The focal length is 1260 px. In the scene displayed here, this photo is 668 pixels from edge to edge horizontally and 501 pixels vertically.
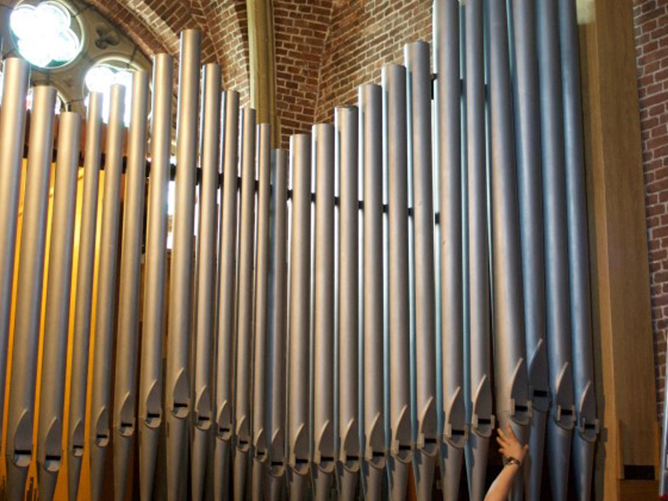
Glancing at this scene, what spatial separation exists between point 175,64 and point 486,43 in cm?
209

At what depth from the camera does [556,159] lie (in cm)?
814

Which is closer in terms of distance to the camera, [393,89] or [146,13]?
[393,89]

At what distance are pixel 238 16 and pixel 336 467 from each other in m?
6.20

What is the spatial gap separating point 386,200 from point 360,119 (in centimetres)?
57

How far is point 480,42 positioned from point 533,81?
0.45 m

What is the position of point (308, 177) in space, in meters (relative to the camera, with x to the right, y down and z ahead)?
(-0.16, -0.46, 7.97)

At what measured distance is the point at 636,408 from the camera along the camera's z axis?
7.91m

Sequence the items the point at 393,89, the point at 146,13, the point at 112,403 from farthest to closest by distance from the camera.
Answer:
the point at 146,13 > the point at 393,89 > the point at 112,403

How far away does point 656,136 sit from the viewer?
8499mm

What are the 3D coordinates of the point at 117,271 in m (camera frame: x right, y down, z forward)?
(-1.21, 0.12, 7.03)

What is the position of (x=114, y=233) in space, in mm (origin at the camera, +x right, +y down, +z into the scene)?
(-1225, -94, 7024)

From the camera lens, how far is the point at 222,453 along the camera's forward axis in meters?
6.99

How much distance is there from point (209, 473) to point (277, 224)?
1604 millimetres

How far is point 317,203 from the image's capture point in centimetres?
795

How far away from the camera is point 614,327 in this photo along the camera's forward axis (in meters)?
7.94

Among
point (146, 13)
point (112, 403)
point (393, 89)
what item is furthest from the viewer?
point (146, 13)

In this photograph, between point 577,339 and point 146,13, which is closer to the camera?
point 577,339

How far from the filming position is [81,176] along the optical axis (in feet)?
23.4

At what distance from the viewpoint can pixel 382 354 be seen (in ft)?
25.0

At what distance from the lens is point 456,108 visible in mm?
8193

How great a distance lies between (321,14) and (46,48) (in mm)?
2719
